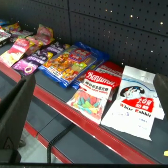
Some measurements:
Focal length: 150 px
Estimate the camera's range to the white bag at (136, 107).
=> 45 centimeters
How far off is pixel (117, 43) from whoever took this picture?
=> 59 centimeters
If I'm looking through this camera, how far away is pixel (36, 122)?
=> 91 centimeters
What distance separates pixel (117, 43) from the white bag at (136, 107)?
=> 27 centimeters
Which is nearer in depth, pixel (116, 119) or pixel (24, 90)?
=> Pixel (24, 90)
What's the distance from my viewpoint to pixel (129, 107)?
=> 45 centimeters
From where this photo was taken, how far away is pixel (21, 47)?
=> 71 centimeters
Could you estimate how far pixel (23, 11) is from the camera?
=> 87 centimeters
